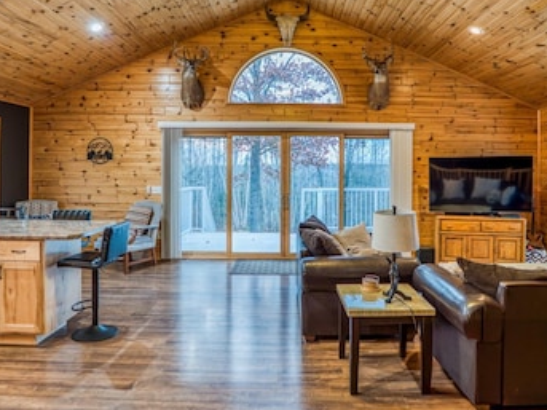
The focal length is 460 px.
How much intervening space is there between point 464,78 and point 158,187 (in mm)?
5123

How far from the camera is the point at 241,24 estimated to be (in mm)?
6994

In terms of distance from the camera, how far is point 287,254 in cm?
741

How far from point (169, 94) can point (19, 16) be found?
2.72 m

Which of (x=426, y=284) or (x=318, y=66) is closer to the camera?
(x=426, y=284)

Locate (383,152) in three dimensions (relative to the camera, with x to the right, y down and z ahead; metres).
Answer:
(1.77, -0.86, 7.23)

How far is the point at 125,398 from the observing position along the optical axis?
307 centimetres

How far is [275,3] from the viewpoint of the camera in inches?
271

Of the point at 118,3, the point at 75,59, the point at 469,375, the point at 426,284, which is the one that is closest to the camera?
the point at 469,375

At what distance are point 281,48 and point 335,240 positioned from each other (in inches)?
145

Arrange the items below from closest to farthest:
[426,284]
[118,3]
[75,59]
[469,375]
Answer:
[469,375]
[426,284]
[118,3]
[75,59]

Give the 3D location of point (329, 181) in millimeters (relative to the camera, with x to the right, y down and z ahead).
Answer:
(902, -401, 7297)

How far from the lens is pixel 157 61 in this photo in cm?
712

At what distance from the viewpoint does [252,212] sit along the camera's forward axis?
7.42 m

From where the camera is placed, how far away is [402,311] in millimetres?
2995

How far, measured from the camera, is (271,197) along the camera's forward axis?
290 inches

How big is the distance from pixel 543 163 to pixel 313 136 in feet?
11.9

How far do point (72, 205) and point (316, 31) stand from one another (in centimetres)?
476

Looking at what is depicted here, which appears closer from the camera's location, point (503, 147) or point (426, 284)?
point (426, 284)

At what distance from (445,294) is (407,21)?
164 inches

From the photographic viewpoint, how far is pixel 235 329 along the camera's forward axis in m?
4.31

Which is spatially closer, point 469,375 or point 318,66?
point 469,375

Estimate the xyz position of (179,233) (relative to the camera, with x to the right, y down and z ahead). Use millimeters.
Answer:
(-1490, 434, 7415)
